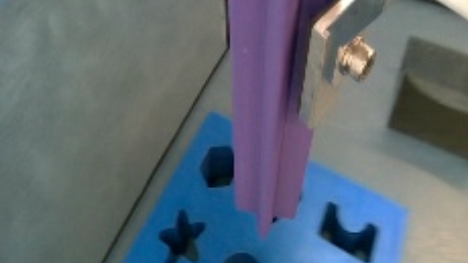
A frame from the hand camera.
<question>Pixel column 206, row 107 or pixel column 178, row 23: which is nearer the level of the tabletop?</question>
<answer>pixel column 206, row 107</answer>
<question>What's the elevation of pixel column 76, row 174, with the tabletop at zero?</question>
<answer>5.8 cm</answer>
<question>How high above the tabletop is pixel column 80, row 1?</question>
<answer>12.9 cm</answer>
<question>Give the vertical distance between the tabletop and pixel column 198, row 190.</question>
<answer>5.0 cm</answer>
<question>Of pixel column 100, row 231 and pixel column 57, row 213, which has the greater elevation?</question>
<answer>pixel column 57, row 213</answer>
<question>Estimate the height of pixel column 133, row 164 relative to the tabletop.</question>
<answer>2.5 cm</answer>
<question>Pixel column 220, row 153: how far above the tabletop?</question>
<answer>3.8 cm</answer>
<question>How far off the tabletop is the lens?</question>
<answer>33.4 cm</answer>
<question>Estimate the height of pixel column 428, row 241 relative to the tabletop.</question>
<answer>0.0 cm</answer>
